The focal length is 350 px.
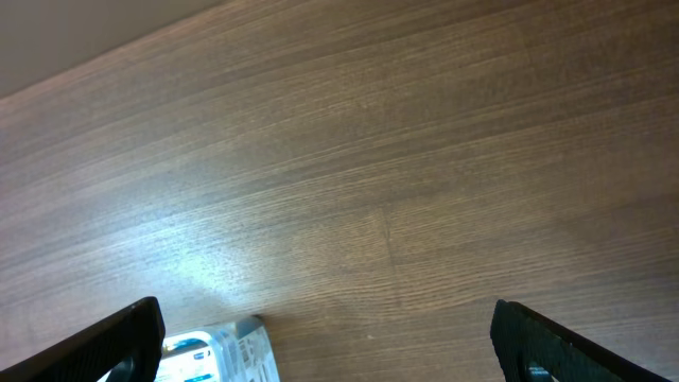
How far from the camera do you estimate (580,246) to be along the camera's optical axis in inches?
11.39

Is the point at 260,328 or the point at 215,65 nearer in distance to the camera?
the point at 260,328

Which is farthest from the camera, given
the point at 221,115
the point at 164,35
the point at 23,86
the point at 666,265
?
the point at 23,86

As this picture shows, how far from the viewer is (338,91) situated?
0.356 metres

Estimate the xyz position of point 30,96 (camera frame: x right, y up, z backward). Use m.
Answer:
(-0.407, 0.125, -0.454)

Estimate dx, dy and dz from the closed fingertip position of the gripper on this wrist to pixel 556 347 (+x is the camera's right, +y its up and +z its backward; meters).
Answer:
(0.045, 0.002, 0.025)

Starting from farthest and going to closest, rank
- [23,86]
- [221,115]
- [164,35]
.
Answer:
[23,86] → [164,35] → [221,115]

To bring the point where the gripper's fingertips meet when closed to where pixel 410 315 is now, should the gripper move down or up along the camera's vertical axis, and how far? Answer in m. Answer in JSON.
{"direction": "down", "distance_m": 0.080}

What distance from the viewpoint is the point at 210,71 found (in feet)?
1.296

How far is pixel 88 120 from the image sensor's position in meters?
0.427

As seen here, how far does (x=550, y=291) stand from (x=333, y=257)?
7.52 inches

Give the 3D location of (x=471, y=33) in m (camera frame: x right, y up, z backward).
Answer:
(0.132, 0.152, -0.333)

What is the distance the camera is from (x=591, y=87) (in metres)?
0.303

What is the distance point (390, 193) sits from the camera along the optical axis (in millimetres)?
331

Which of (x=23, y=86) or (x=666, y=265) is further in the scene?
(x=23, y=86)

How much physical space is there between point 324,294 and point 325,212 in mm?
79

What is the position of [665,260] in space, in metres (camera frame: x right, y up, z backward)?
(0.265, -0.057, -0.275)

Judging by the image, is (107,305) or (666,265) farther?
(107,305)

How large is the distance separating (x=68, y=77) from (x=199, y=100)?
202mm

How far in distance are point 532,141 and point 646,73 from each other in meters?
0.109

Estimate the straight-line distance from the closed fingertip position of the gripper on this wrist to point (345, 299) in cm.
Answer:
24.3

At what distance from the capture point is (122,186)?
402 mm

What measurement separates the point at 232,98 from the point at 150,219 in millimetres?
166

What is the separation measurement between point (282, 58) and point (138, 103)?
0.188 m

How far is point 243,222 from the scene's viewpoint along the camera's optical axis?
362mm

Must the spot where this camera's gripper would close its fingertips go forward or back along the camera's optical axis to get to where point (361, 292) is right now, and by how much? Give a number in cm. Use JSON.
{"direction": "forward", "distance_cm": 23.0}

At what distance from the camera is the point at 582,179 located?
295 millimetres
